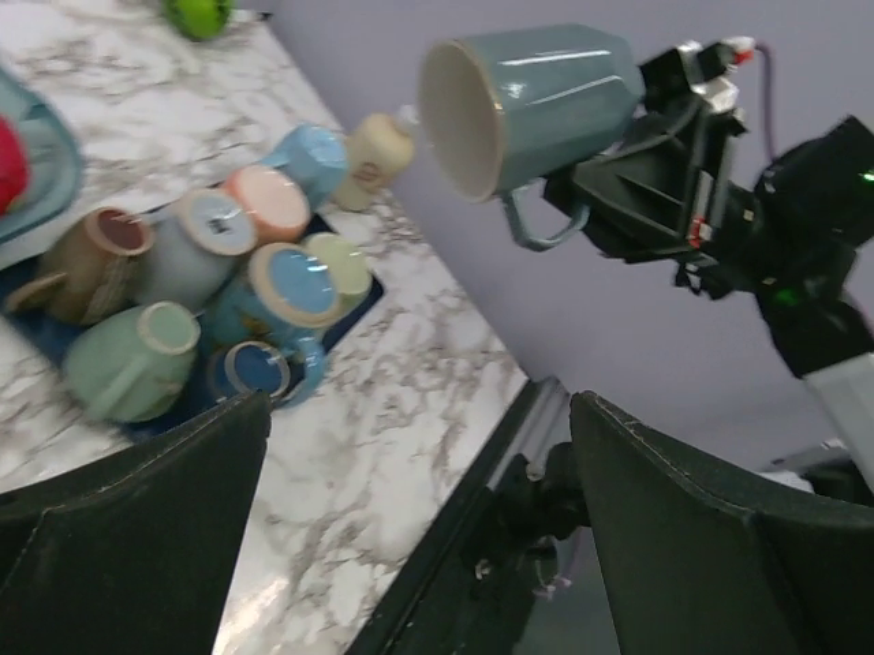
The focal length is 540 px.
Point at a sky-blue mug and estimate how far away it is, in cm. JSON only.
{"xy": [280, 299], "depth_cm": 42.2}
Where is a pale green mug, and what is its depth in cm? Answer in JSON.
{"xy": [129, 367], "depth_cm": 36.5}
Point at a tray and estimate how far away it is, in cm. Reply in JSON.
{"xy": [49, 335], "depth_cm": 39.4}
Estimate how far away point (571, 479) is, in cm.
56.6
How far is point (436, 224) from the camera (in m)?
0.876
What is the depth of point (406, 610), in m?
0.503
